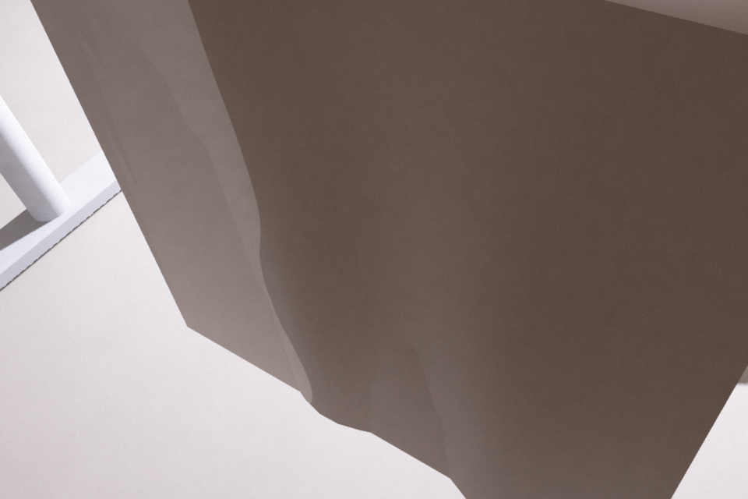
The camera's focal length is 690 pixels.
camera to the spot at (375,37) distance pls
[cm] 11.6 cm
what depth is the spot at (333,281) at
[cm] 18.6 cm
What's the camera depth reading for the spot at (206,274), in cm? 24.3 cm
How far off is the spot at (387,13) from whoever took this picture, in cm? 11.1 cm
How far off is the spot at (447,427) from whoever took this picture, in cm? 21.0 cm
Which one is less deep in the scene, the spot at (259,163) or the spot at (180,337)? the spot at (259,163)
What distance is there between the spot at (447,427) and the spot at (259,163), in cm? 10.0 cm
How much is the distance from the spot at (206,274) to the spot at (375,37), in cm? 14.7 cm
